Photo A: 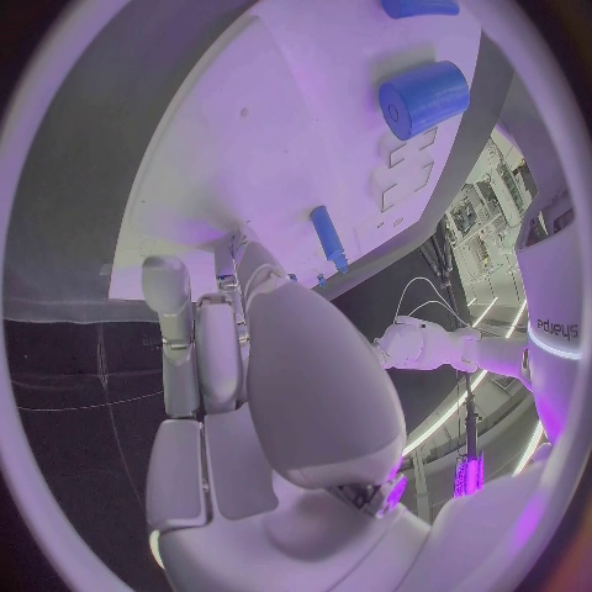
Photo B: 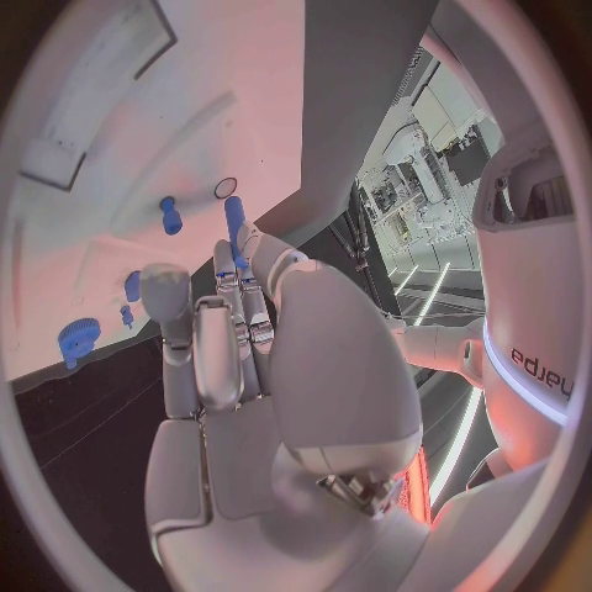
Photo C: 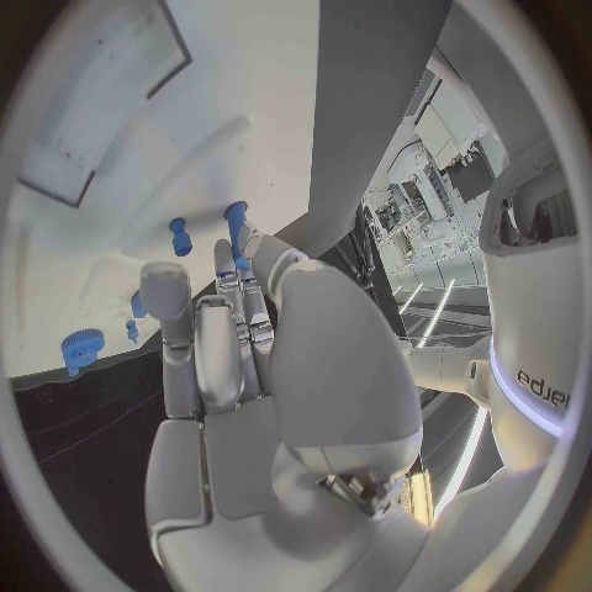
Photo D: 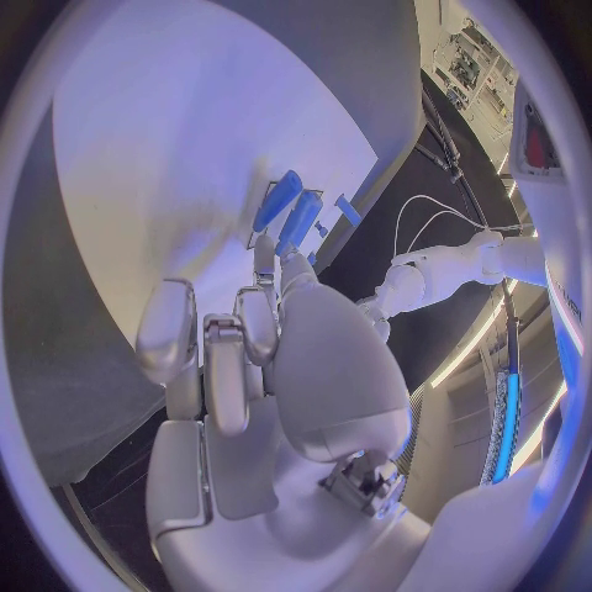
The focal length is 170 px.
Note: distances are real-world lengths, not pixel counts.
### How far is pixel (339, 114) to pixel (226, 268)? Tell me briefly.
Straight-line distance, pixel (339, 114) to pixel (226, 268): 15.7 cm.

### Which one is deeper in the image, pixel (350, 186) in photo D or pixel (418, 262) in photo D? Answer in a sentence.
Of the pair pixel (418, 262) in photo D and pixel (350, 186) in photo D, the one farther out is pixel (418, 262) in photo D.

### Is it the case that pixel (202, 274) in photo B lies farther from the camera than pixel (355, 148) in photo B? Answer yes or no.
yes

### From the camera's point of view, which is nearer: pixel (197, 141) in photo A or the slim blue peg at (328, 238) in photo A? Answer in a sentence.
Looking at pixel (197, 141) in photo A and the slim blue peg at (328, 238) in photo A, what sits nearer the lens is pixel (197, 141) in photo A.

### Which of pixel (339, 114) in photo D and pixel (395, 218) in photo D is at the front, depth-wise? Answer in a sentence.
Between pixel (339, 114) in photo D and pixel (395, 218) in photo D, the lens is nearest to pixel (339, 114) in photo D.

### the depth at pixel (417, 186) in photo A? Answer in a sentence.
Looking through the camera, pixel (417, 186) in photo A is about 14.3 cm away.

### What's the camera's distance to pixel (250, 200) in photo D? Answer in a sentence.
The estimated depth of pixel (250, 200) in photo D from the camera is 11.6 cm.

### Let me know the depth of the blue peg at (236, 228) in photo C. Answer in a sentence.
The camera sees the blue peg at (236, 228) in photo C at a depth of 12.3 cm.

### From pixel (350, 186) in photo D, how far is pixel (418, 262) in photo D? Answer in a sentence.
distance from pixel (350, 186) in photo D to pixel (418, 262) in photo D is roughly 23.8 cm

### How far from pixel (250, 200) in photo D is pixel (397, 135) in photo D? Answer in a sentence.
The vector from pixel (397, 135) in photo D to pixel (250, 200) in photo D has a length of 34.5 cm.

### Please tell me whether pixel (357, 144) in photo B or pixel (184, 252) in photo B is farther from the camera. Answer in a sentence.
Of pixel (357, 144) in photo B and pixel (184, 252) in photo B, the more distant from the viewpoint is pixel (357, 144) in photo B.

